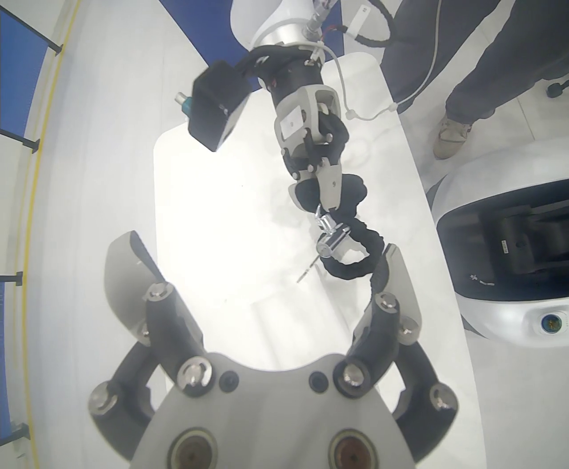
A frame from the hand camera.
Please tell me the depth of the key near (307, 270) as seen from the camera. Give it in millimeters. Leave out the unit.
408

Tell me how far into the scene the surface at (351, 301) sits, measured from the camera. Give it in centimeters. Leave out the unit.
37.7

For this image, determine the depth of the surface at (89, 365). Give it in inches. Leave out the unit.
60.1

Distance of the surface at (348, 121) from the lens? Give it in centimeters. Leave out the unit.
42.1

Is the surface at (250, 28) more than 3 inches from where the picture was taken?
yep

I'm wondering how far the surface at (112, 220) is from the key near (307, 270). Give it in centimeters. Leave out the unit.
179.1

